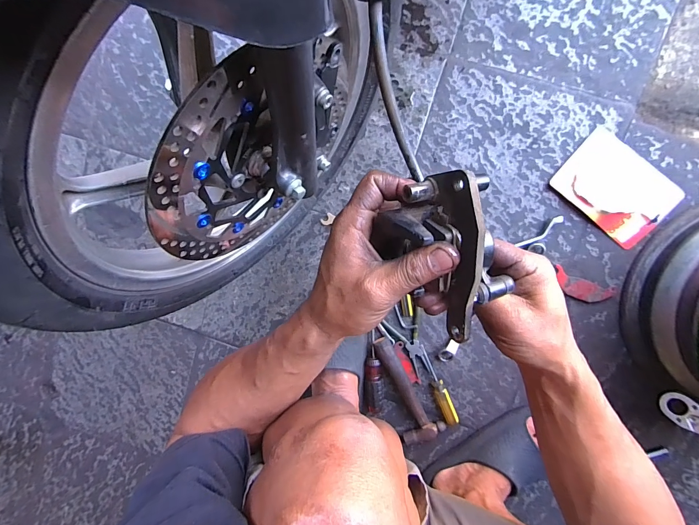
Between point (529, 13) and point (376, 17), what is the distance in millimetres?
465

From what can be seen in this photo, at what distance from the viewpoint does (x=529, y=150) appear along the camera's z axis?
54.6 centimetres

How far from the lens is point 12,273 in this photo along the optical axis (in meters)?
0.216

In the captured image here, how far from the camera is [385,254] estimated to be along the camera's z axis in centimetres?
25.2

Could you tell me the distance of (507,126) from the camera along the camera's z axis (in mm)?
546

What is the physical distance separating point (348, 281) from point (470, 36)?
0.515 meters

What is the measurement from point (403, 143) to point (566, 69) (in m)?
0.452

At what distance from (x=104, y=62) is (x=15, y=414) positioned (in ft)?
2.490

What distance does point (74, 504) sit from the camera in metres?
0.755

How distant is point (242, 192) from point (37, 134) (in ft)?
0.569

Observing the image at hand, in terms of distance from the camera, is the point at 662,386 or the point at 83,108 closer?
the point at 662,386

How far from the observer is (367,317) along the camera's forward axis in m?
0.236

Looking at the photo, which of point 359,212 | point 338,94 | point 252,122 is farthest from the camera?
point 338,94

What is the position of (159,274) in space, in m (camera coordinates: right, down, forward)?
(-0.213, 0.013, 0.379)

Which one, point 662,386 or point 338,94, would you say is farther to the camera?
point 662,386

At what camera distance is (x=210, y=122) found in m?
0.252

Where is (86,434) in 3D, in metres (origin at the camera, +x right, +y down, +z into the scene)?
(-0.563, 0.368, 0.722)

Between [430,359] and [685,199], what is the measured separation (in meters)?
0.476

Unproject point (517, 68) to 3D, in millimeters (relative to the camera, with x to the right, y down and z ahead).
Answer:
(264, -306, 533)

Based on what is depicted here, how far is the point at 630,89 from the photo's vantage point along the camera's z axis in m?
0.519

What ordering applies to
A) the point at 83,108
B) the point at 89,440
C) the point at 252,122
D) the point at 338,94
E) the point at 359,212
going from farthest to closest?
the point at 89,440
the point at 83,108
the point at 338,94
the point at 252,122
the point at 359,212

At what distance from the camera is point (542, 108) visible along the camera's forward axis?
534 millimetres

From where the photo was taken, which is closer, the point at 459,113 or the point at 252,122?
the point at 252,122
